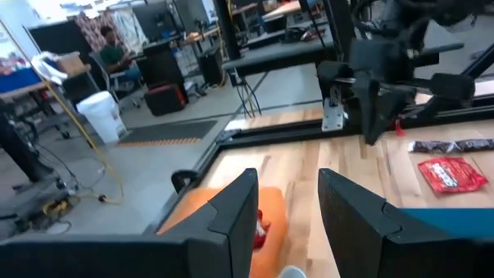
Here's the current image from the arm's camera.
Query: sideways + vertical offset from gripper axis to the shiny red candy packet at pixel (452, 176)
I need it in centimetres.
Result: 29.4 to the right and 15.7 down
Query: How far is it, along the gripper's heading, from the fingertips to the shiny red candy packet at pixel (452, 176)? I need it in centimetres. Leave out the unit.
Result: 28.1
